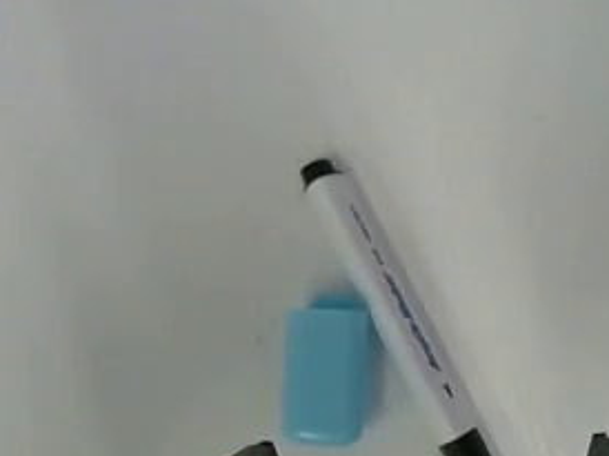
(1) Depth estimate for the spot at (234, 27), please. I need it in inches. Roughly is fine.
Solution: 11
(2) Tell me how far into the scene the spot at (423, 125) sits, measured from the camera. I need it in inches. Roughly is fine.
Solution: 11
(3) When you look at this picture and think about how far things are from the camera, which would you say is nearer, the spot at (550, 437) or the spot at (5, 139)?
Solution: spot at (550, 437)
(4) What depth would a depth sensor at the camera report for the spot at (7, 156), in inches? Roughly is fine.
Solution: 12
